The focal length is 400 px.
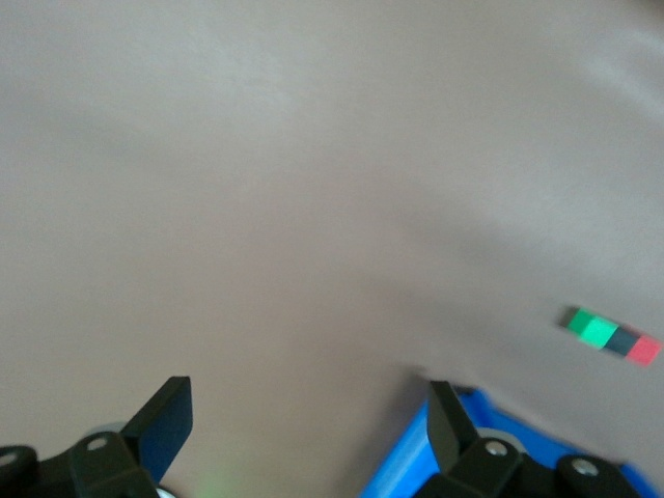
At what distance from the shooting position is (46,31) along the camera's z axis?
48.6 centimetres

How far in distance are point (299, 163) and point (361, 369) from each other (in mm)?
303

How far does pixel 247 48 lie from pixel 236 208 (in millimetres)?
194

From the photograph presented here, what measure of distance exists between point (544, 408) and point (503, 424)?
0.087m

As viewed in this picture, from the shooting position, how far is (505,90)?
1.545 ft

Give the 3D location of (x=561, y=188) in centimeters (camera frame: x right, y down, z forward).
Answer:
(28.4, -8.2, 50.1)

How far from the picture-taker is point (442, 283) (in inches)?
21.32

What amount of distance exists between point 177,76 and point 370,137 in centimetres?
24.8

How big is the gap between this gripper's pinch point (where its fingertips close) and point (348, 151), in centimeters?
38.8

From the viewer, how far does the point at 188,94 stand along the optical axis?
1.622 ft

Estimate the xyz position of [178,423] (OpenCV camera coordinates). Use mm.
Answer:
(-55, 60, 141)

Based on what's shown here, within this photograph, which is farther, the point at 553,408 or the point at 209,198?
the point at 553,408

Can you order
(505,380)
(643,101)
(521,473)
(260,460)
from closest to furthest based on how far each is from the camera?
(521,473)
(643,101)
(505,380)
(260,460)

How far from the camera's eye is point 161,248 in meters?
0.550

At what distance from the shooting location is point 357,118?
491 mm

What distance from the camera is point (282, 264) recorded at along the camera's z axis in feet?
1.792

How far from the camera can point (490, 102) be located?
0.475m

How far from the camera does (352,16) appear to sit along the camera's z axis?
0.459 meters

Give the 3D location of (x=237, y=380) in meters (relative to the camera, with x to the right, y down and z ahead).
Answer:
(-0.146, 0.189, 0.596)

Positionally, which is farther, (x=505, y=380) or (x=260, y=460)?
(x=260, y=460)

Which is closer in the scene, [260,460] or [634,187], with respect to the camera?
[634,187]

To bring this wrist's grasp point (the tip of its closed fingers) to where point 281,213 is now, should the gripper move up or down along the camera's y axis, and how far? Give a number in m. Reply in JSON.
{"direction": "up", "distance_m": 0.115}

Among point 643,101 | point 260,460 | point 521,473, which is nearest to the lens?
point 521,473

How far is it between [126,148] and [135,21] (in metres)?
0.151

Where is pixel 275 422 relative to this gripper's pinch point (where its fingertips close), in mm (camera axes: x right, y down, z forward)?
(-81, 196, 447)

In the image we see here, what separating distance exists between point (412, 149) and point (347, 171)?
85 millimetres

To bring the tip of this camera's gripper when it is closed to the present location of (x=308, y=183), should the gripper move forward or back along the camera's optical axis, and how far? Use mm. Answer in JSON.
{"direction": "forward", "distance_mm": 351}
